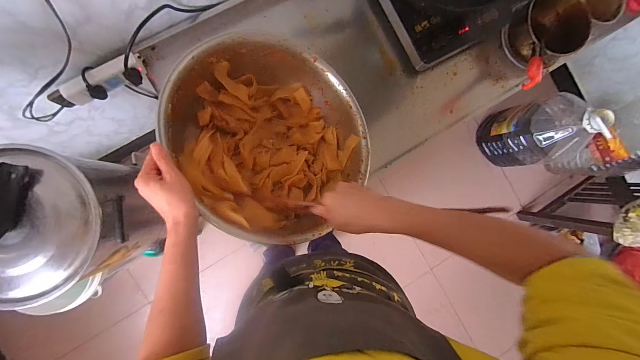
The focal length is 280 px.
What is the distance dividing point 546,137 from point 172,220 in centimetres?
158.7

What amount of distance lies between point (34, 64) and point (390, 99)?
81.1 centimetres

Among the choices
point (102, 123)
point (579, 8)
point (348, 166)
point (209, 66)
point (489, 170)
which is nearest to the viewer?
point (209, 66)

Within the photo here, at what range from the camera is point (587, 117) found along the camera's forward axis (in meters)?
1.089

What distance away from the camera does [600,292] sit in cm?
22.3

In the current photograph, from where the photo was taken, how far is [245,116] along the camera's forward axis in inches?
23.62

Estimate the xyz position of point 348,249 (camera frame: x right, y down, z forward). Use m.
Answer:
(0.146, 0.353, 1.401)

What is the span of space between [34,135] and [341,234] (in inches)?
46.50

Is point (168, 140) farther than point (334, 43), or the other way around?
point (334, 43)

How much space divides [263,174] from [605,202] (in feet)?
6.251

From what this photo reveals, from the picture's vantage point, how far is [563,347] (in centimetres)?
21.3

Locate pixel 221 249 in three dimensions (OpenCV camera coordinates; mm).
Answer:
(-481, 339, 1345)

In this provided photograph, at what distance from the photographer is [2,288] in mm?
433

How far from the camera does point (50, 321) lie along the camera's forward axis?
1.199 metres

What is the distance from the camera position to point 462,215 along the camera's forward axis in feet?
1.014

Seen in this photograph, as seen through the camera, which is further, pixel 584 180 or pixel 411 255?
pixel 584 180

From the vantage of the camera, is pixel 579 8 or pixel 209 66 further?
pixel 579 8

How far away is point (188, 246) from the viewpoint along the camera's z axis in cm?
37.9

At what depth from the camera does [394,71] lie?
0.756 metres

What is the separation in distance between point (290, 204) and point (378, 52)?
48.6 centimetres

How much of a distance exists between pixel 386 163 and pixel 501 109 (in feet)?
3.465

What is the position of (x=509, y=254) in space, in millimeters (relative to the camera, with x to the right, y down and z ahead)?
(199, 78, 291)

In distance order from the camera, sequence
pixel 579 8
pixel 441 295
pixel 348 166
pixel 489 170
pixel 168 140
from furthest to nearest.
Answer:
pixel 489 170, pixel 441 295, pixel 579 8, pixel 348 166, pixel 168 140
